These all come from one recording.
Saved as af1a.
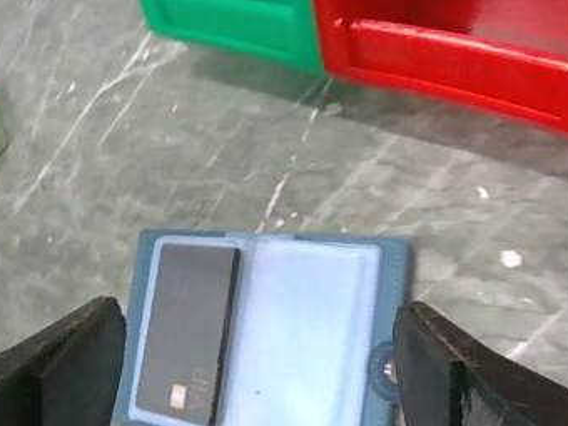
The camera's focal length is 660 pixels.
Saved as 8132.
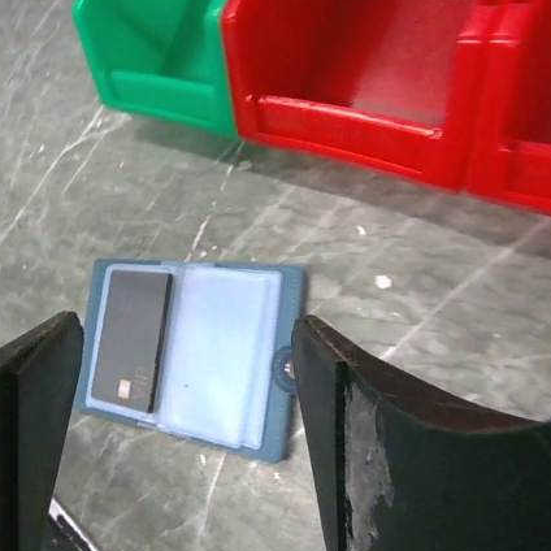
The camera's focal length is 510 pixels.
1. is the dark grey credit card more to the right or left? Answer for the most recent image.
left
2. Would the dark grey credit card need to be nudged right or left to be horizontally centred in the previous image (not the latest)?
right
